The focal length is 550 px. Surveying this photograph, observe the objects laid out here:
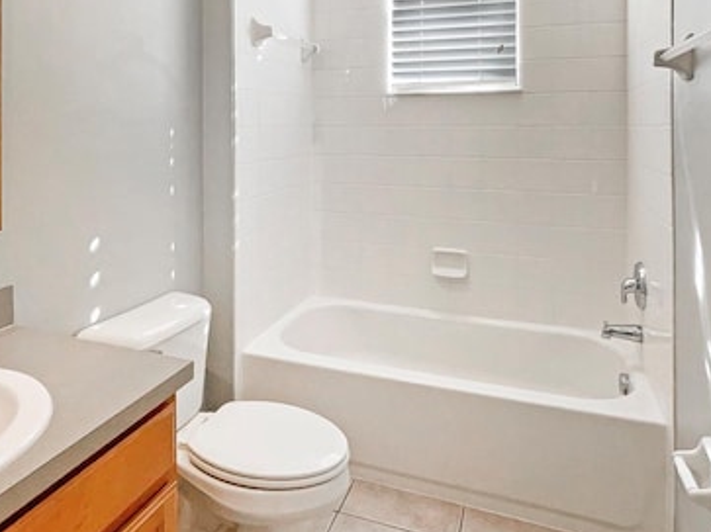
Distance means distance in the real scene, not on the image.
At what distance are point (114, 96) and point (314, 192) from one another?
137cm

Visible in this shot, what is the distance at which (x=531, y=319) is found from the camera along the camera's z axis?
265cm

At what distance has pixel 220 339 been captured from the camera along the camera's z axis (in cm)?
222

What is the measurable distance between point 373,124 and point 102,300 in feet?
5.23

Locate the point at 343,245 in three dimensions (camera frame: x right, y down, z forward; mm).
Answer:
(-69, -121, 2887)

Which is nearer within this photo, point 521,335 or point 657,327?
point 657,327

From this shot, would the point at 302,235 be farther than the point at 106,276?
Yes

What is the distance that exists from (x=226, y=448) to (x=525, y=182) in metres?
1.73

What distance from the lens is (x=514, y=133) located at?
254cm

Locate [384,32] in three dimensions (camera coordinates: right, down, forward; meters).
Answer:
(0.14, -1.17, 2.63)

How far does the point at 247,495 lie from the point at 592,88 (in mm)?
2091

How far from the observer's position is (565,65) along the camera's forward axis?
2.42 metres

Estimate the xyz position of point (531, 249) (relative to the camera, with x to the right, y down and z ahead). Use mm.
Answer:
(795, -93, 2601)

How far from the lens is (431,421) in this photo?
2124 millimetres

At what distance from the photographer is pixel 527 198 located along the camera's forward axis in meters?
2.57

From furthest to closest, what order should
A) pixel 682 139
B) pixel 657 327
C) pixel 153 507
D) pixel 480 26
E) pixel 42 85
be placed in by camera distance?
pixel 480 26 > pixel 657 327 > pixel 682 139 > pixel 42 85 > pixel 153 507

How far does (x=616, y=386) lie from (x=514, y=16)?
1658mm

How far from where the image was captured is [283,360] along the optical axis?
224cm

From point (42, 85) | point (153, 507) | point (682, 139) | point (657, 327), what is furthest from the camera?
point (657, 327)

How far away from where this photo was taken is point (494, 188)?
2.60 m

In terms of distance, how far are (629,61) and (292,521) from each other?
2.14 metres

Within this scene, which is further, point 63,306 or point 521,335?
point 521,335

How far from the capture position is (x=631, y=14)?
221 cm
